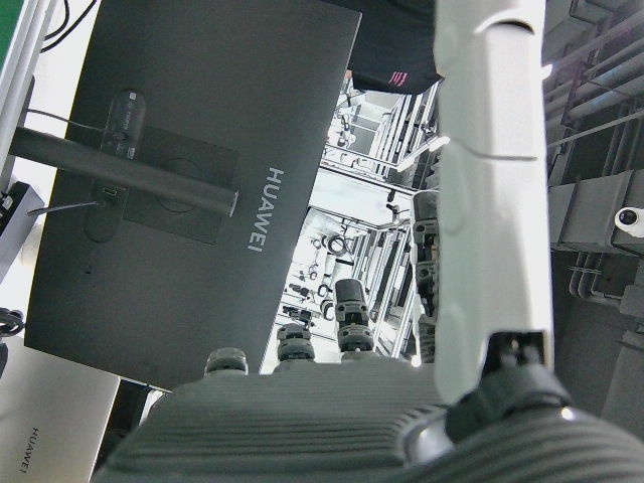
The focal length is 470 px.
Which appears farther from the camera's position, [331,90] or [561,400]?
[331,90]

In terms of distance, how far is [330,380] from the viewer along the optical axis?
0.09 metres

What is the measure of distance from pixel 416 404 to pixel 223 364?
0.356ft

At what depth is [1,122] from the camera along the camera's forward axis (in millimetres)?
211

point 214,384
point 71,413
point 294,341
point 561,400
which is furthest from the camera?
point 71,413

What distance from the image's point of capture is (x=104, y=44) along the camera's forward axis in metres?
0.56

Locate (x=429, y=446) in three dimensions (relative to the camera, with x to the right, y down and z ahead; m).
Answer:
(0.016, 0.031, 0.072)

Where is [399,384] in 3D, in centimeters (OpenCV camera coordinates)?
(1.5, 2.7, 9.0)

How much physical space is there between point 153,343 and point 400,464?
1.923 feet

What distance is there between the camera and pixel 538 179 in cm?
7.5

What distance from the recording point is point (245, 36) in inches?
22.21

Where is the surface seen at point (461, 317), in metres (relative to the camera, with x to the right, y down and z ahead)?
(0.022, 0.012, 0.074)

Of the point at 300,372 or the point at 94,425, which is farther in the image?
the point at 94,425

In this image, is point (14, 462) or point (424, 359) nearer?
point (424, 359)

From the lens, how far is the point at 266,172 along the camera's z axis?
0.57 m

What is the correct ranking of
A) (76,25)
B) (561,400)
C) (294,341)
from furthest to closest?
1. (76,25)
2. (294,341)
3. (561,400)

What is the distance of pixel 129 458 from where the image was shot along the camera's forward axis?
0.236 ft

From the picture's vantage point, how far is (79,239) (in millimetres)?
583

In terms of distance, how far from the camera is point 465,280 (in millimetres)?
75

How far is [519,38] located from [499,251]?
39 mm

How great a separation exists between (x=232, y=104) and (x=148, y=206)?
163 millimetres

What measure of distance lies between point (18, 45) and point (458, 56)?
0.20 metres

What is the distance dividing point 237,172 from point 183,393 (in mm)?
505
